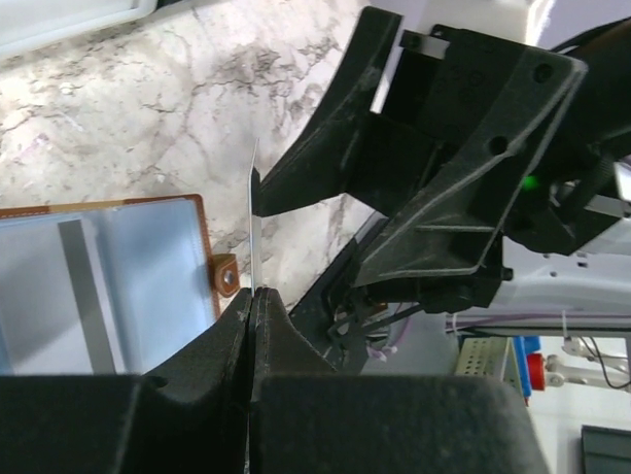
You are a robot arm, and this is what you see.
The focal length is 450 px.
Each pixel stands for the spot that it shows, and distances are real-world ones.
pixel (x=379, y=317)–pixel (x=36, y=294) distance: 16.0 in
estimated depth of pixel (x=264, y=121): 15.0 in
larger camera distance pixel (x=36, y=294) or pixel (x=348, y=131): pixel (x=348, y=131)
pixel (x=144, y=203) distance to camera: 9.7 in
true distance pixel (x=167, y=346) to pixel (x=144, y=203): 3.3 in
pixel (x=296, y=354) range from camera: 3.4 in
